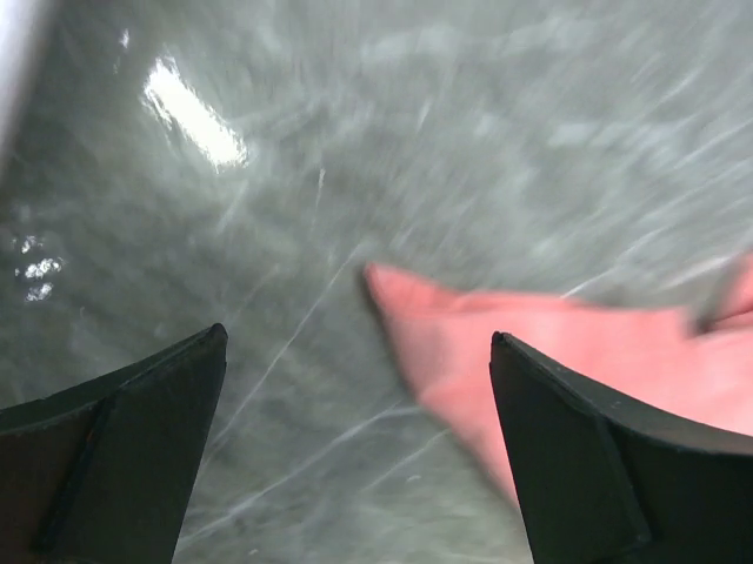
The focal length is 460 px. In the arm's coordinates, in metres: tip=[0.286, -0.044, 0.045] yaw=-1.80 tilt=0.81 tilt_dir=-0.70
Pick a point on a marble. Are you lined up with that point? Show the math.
Marble: at (218, 155)
Spot straight below the gripper: (319, 314)
Offset right in the image ≈ -0.036 m
Offset up in the image ≈ 0.059 m
Image right, in the arm's axes = (cos(yaw), sin(yaw)) = (cos(-1.80), sin(-1.80)) = (-0.227, -0.974)
Image up, in the arm's axes = (-sin(yaw), cos(yaw)) = (0.974, -0.227)
Move = offset right × image right + offset up × image up = -0.036 × (-0.227, -0.974) + 0.059 × (0.974, -0.227) = (0.066, 0.022) m
Goal = tip + move = (0.286, -0.044) + (0.066, 0.022) = (0.352, -0.022) m
Length of the move = √(0.066² + 0.022²) = 0.070 m
Lined up (within 0.02 m)? 0.070 ≥ 0.02, so no
